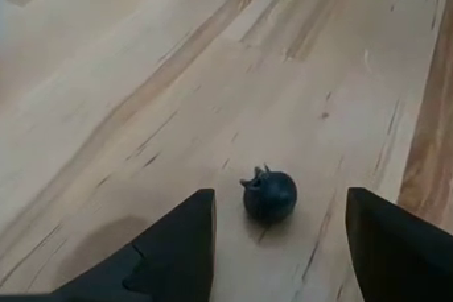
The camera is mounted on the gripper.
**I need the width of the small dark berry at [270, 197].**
1.4 centimeters

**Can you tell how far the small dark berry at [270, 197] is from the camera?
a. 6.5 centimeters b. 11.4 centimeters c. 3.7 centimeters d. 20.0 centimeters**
b.

